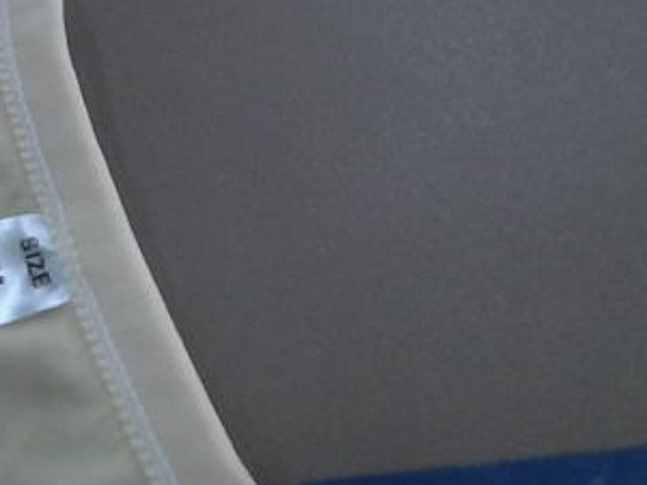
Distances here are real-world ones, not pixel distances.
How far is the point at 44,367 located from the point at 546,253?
0.320ft

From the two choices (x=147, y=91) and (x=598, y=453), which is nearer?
(x=598, y=453)

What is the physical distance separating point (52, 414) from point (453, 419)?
0.236 feet

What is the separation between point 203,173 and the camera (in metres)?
0.201

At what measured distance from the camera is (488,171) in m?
0.204

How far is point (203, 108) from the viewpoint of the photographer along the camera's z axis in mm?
206

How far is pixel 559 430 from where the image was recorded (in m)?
0.186

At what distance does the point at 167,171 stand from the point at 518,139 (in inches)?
2.82

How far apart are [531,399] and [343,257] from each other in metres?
0.043

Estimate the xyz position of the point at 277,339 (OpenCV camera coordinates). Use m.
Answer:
(-0.009, 0.018, 0.189)

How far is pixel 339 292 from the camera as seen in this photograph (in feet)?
0.634

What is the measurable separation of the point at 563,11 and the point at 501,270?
0.201 ft

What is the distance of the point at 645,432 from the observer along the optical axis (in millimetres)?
186

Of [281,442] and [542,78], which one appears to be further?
[542,78]

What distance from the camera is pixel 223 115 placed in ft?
0.675

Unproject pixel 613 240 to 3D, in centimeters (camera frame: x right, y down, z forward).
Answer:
(5.5, -0.1, 20.0)

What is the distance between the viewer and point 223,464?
171 millimetres

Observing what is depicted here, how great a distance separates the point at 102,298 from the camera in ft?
0.598

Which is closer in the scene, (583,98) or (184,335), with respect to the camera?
(184,335)

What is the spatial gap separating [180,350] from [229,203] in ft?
0.113

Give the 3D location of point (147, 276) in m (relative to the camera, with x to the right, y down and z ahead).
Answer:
(-0.033, 0.007, 0.185)
